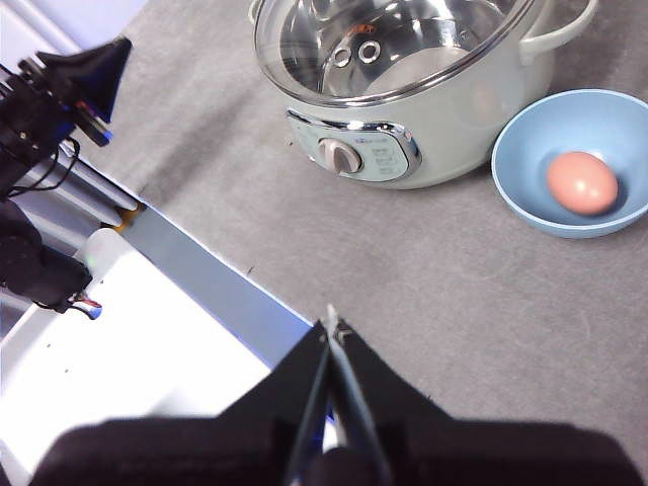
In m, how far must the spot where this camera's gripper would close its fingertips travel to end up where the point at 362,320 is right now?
0.268

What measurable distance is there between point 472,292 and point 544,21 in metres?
0.204

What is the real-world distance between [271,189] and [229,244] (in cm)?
7.5

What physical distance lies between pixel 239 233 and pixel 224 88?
0.230 metres

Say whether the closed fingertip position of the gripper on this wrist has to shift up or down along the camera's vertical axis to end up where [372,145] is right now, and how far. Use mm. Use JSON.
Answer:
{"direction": "up", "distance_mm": 100}

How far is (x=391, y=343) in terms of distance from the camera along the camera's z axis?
37.9 cm

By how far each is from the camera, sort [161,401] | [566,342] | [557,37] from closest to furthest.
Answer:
1. [557,37]
2. [566,342]
3. [161,401]

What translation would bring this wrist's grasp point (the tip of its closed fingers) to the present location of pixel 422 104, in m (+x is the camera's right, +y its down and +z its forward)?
(0.064, -0.122, 0.188)

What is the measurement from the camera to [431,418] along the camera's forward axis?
3.05 inches

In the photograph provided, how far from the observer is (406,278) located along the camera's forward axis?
0.398 meters

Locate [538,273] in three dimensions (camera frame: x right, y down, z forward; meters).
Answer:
(0.161, 0.025, 0.359)

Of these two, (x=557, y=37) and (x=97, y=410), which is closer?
(x=557, y=37)

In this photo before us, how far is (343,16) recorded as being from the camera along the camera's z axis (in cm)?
45.0

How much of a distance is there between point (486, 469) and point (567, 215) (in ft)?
1.161

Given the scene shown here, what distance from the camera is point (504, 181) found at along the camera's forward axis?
361 millimetres

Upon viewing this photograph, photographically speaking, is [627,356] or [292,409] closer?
[292,409]

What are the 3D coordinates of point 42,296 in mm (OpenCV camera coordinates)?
(-312, 59, 494)

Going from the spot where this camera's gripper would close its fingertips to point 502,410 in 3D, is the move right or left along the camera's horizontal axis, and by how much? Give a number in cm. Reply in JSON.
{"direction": "right", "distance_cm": 12.2}

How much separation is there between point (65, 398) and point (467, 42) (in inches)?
21.79

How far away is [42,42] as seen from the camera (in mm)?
1182

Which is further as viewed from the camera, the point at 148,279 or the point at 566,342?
the point at 148,279

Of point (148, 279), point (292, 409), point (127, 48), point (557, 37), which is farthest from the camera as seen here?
point (148, 279)

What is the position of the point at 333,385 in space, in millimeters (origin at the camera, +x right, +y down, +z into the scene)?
(0, 36, 114)

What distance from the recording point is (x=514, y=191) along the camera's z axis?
1.207 ft

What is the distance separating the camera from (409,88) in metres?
0.314

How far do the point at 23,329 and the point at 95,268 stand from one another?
114 millimetres

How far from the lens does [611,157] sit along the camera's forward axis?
364mm
